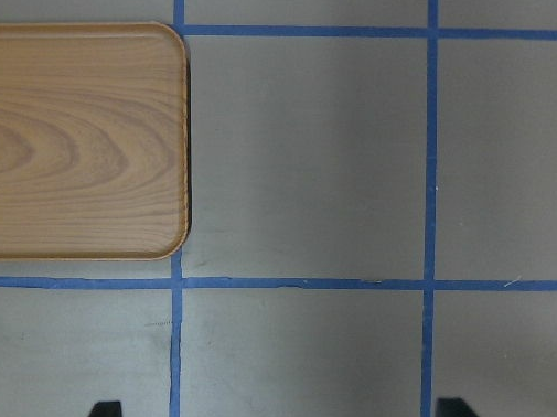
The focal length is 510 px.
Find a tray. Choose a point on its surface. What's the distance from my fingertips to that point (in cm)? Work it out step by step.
Where the fingertips would meet: at (275, 411), depth: about 16.0 cm
Tray: at (32, 138), depth: about 48.8 cm
Forward = object depth - fingertip depth = 48.8 - 16.0 = 32.8 cm
Right of the fingertips: about -20.8 cm
Down from the fingertips: about -14.1 cm
Total distance = sqrt(forward^2 + right^2 + down^2) = sqrt(32.8^2 + (-20.8)^2 + (-14.1)^2) = 41.3 cm
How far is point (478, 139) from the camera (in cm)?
49.1
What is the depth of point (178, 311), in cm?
49.3
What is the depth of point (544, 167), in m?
0.492
